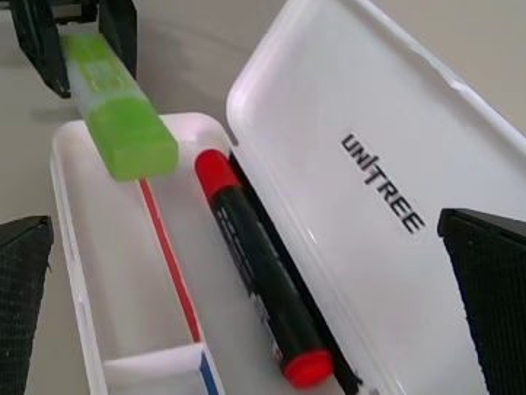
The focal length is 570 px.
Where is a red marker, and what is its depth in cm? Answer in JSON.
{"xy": [305, 360], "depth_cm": 19.7}
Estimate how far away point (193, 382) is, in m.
0.207
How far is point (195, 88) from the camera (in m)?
0.374
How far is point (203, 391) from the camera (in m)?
0.204
